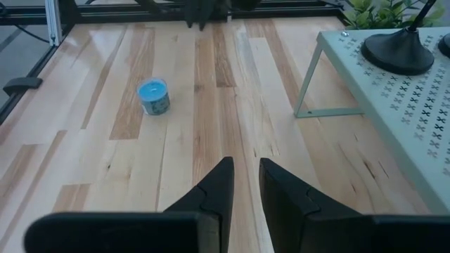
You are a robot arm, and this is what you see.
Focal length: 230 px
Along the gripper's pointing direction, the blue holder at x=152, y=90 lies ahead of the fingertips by 28 centimetres.
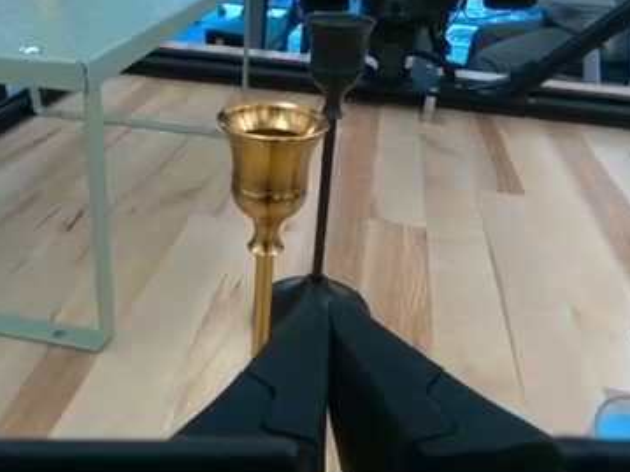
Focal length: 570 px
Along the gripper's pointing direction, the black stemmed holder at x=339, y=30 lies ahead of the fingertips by 17 centimetres.
